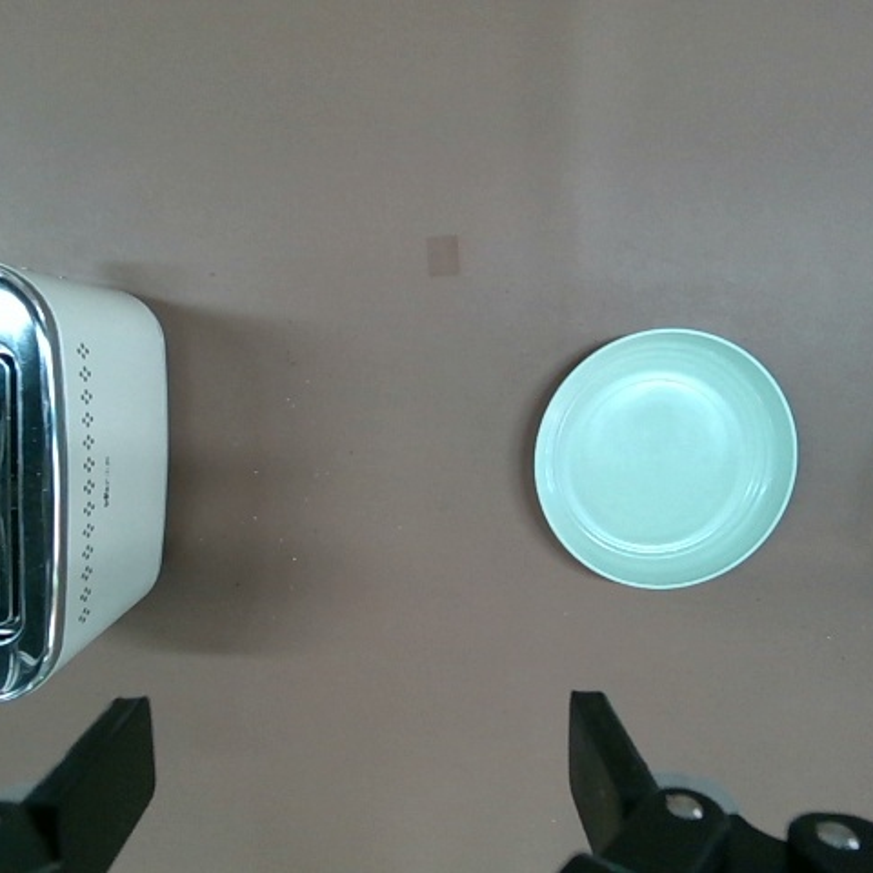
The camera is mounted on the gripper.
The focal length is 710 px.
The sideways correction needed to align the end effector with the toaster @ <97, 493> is 7.0 inches to the left.
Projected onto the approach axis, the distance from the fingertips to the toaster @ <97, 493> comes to 10.1 inches.
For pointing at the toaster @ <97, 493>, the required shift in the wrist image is up.
